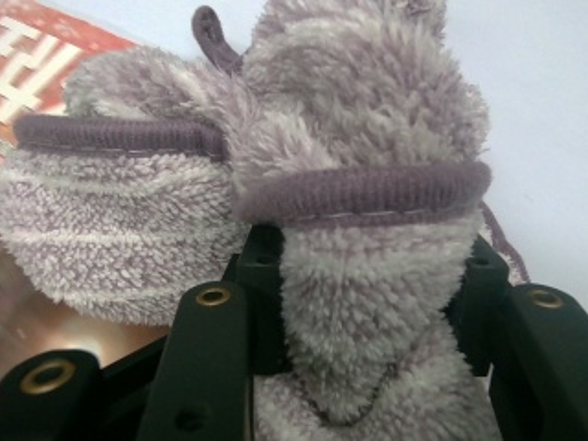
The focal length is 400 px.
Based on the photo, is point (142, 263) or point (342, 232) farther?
point (142, 263)

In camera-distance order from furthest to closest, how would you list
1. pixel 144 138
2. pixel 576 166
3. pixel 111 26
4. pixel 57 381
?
1. pixel 111 26
2. pixel 576 166
3. pixel 144 138
4. pixel 57 381

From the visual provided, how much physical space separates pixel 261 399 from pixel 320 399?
11 millimetres

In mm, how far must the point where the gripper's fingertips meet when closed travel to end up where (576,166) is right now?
101

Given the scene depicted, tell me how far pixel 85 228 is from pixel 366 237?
0.062 meters

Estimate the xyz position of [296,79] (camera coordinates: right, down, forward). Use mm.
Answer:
(1, -27, 77)

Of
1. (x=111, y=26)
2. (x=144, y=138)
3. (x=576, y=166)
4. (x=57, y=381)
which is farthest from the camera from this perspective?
(x=111, y=26)

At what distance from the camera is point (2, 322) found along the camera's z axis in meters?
0.115

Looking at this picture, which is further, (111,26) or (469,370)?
(111,26)

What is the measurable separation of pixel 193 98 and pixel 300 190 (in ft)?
0.120

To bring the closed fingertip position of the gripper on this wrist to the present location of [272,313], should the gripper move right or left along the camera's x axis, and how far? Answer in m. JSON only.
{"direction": "left", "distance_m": 0.021}

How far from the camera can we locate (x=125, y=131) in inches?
3.37

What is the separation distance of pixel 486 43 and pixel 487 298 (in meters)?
0.147

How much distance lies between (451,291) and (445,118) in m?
0.031

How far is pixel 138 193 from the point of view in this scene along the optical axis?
88 mm

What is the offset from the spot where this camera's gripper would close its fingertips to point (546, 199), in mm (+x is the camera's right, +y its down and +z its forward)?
(75, -14, 27)

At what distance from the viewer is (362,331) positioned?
0.068 meters

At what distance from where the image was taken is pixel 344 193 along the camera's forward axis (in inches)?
2.65

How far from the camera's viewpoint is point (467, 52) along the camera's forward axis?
0.558ft

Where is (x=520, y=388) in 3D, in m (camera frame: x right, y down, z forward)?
(0.037, 0.027, 0.062)

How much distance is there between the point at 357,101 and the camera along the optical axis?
0.233 feet

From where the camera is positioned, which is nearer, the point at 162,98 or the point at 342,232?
the point at 342,232

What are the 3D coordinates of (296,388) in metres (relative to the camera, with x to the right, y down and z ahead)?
(0.001, 0.032, 0.077)

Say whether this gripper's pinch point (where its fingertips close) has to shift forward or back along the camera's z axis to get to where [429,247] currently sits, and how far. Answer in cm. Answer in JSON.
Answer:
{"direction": "back", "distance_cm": 4.5}

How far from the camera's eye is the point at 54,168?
0.089 metres

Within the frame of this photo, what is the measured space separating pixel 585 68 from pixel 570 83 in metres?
0.013

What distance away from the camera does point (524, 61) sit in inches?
6.61
